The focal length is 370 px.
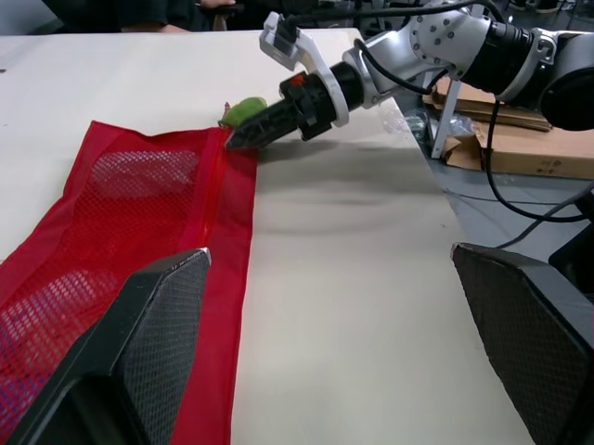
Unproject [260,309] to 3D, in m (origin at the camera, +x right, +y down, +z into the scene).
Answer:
(-0.027, 0.056, 0.242)

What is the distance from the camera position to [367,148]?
37.4 centimetres

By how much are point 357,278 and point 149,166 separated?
197mm

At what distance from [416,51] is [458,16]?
0.04 metres

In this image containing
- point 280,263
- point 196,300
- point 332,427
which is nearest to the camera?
point 196,300

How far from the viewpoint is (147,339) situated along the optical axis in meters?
0.06

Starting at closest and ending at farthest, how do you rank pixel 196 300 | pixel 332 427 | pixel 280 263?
pixel 196 300 → pixel 332 427 → pixel 280 263

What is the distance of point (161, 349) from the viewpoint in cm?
6.9

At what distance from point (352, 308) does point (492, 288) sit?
6.51 inches

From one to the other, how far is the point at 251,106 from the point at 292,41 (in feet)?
0.29

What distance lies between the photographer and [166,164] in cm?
31.1

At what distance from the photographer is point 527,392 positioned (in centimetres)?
7.1

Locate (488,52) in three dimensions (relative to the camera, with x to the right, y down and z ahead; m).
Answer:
(0.158, -0.146, 0.303)

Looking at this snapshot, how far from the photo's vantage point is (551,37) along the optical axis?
29.8cm

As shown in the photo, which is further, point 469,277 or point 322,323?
point 322,323

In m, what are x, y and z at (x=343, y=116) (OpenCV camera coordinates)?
(0.039, -0.098, 0.327)

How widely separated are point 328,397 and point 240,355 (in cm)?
5.7

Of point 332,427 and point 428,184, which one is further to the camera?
point 428,184

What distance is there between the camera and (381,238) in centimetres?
28.7

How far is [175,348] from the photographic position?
0.08 meters

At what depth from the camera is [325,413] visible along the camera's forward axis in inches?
7.70

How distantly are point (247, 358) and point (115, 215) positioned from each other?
0.16 meters
